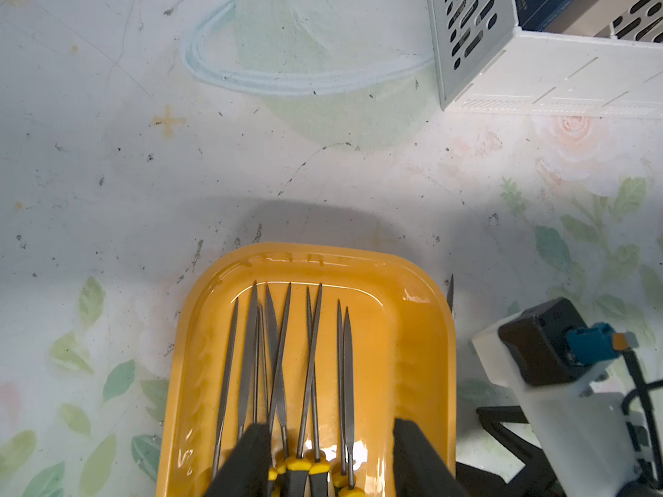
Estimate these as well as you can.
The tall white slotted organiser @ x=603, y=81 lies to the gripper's right.
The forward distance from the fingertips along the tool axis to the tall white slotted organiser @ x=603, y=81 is 241 mm.
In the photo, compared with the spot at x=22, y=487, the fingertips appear higher.
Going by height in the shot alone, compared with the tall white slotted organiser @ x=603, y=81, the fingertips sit lower.
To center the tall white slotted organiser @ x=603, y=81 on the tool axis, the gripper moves 232 mm to the right and 80 mm up.
